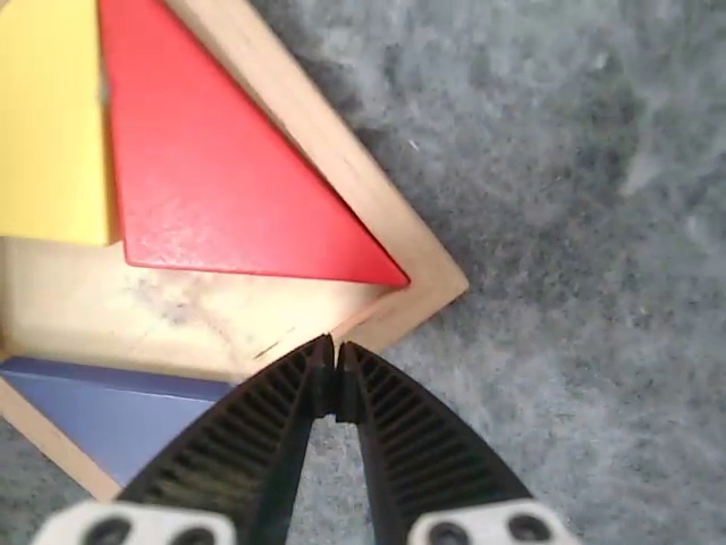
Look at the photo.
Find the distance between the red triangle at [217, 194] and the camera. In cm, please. 11.8 cm from the camera.
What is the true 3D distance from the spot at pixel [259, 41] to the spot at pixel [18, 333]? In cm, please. Close to 10.5 cm.
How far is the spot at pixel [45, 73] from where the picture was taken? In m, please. 0.111 m or so.
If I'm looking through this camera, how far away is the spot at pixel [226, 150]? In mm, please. That's 115 mm.
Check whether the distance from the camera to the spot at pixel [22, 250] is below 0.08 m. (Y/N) N.
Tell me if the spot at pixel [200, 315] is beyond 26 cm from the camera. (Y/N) N.
